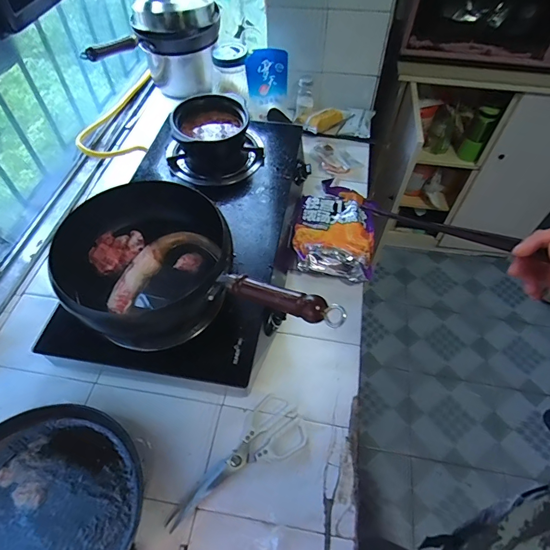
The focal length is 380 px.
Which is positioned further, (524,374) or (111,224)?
(524,374)

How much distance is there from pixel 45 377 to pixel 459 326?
143.2 cm

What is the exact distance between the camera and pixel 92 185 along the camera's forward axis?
918 millimetres

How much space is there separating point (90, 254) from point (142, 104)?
690 mm

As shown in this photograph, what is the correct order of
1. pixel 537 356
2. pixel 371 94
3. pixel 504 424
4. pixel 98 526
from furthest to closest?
pixel 537 356 → pixel 504 424 → pixel 371 94 → pixel 98 526

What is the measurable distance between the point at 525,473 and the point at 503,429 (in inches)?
5.46

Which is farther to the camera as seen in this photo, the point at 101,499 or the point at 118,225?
the point at 118,225

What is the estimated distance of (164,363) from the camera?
1.971 ft

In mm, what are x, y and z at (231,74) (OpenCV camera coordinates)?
(-113, -524, 999)

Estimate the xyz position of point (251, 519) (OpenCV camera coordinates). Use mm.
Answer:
(-33, 347, 543)

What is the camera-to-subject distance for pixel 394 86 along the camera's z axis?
118.3cm

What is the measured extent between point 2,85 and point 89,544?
0.858 meters

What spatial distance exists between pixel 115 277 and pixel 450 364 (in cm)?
126.5

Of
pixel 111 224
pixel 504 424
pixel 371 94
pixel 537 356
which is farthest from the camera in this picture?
pixel 537 356

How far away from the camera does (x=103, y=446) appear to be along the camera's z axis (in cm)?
56.8

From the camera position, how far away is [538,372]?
1417mm

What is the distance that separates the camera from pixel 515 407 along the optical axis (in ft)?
4.444

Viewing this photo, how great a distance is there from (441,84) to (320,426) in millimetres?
1102

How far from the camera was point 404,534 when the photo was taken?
3.640 feet

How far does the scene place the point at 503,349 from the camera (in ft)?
4.841

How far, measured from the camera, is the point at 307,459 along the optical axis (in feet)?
1.937

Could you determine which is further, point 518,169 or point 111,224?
point 518,169

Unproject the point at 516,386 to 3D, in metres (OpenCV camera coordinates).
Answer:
(0.881, 0.408, 1.399)
